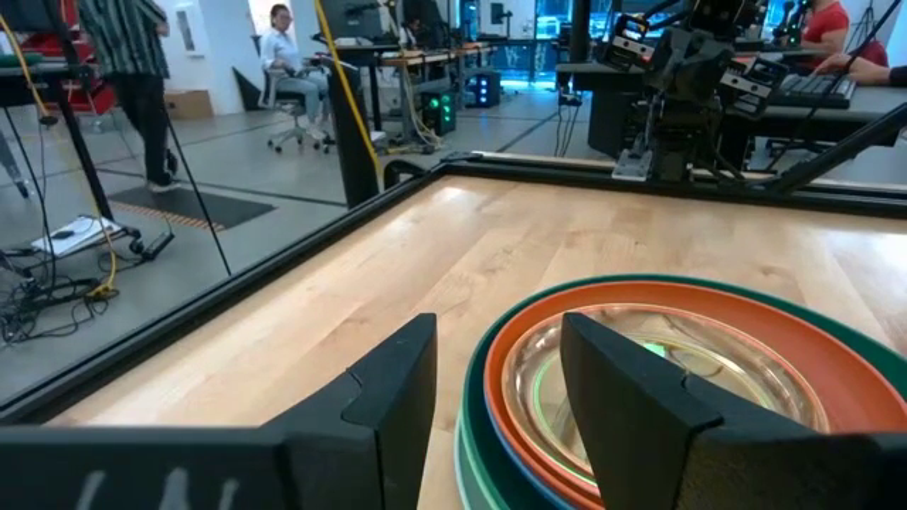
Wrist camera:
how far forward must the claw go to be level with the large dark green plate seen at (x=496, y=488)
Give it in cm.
6.0cm.
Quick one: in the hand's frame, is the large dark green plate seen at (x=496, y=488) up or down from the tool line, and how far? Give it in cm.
11.0cm down.
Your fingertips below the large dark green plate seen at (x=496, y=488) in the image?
No.
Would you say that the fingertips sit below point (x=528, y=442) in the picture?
No.
